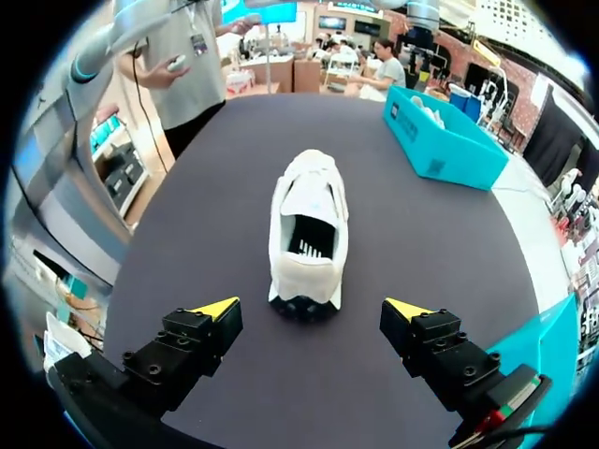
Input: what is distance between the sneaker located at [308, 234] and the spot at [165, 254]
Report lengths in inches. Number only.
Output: 10.3
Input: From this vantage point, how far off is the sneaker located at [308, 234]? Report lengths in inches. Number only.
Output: 9.5
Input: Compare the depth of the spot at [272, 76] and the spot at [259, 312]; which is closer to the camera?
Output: spot at [259, 312]
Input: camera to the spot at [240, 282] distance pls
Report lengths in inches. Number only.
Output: 10.4
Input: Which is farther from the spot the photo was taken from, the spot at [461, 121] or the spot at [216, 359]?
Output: spot at [461, 121]
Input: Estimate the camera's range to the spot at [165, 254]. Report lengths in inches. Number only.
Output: 10.9
